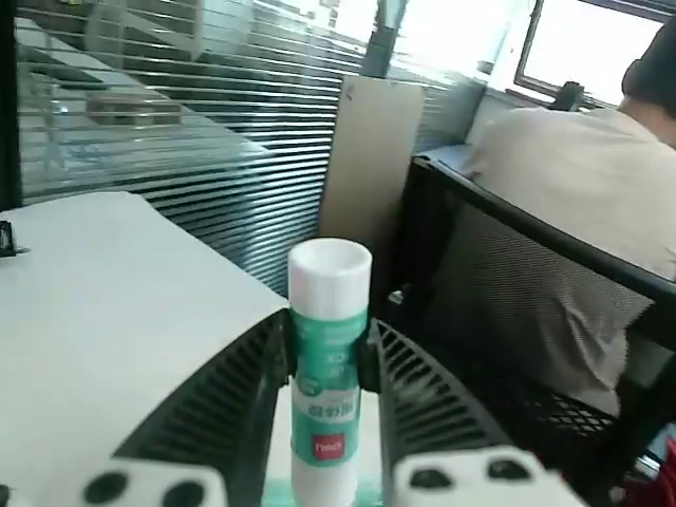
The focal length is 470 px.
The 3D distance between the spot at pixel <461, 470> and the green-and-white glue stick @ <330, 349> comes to 57 mm.
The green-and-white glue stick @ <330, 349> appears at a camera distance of 131 mm.
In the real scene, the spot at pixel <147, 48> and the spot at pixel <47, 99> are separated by 174 mm, point to point.
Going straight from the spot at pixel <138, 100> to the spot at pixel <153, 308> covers 408 mm.
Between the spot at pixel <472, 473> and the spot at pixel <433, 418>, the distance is 16 mm.
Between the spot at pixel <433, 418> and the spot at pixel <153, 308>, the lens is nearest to the spot at pixel <433, 418>.
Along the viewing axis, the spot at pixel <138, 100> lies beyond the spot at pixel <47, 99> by 110 mm.
